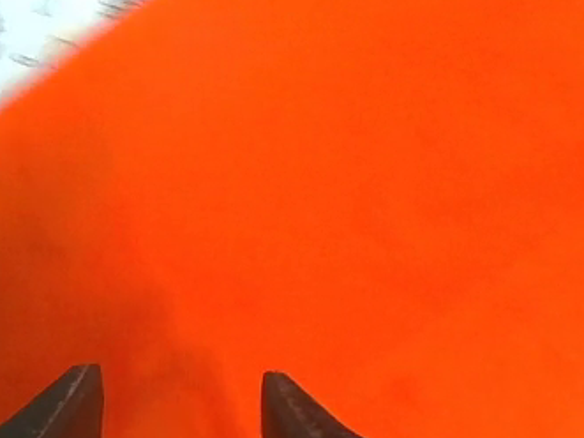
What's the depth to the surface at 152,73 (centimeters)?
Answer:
19.3
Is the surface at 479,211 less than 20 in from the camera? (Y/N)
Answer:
Y
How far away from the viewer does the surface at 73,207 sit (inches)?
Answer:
7.5
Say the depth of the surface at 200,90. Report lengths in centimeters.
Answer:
19.7
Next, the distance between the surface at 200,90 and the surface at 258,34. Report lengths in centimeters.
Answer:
2.2
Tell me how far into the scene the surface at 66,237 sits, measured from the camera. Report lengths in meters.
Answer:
0.190
